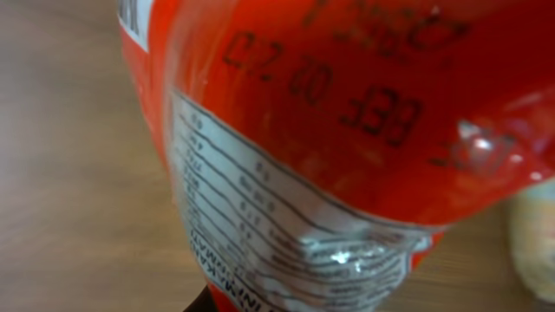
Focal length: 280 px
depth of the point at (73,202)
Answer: roughly 18 centimetres
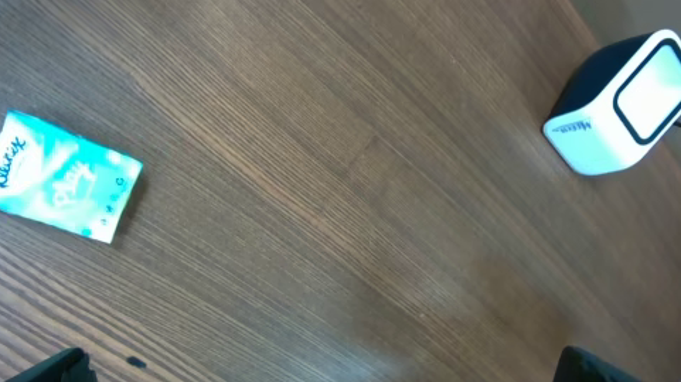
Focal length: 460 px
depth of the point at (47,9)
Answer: roughly 28 centimetres
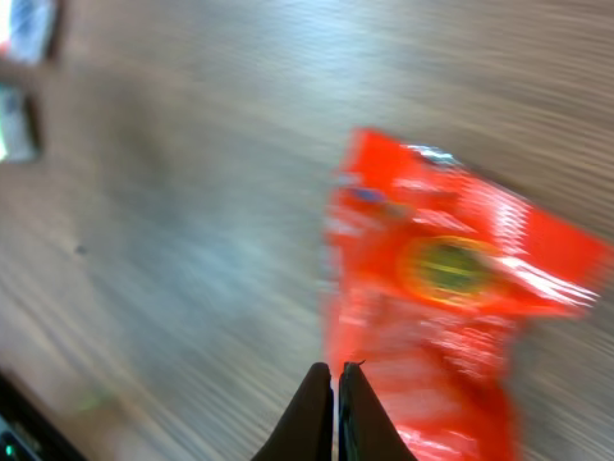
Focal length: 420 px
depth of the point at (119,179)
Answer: roughly 29 centimetres
